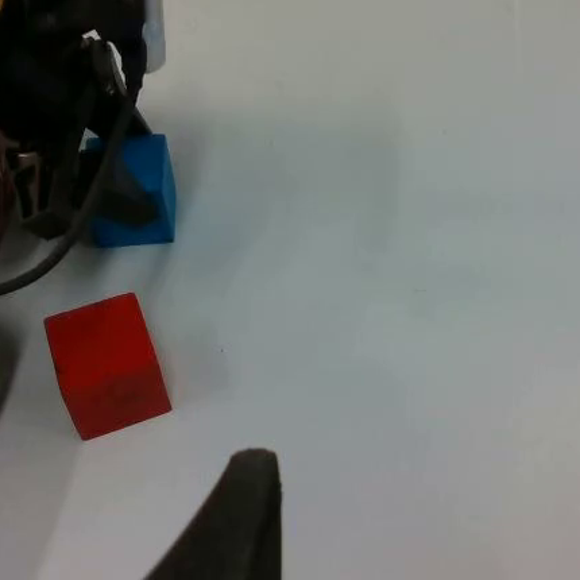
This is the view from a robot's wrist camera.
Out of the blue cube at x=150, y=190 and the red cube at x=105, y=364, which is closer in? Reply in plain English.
The red cube is closer to the camera.

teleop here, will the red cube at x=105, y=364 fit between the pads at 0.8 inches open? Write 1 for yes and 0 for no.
0

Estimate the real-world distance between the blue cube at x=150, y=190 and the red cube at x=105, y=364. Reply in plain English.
Looks like 4.9 inches.

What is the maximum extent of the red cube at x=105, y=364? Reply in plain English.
It's about 2.6 inches long.

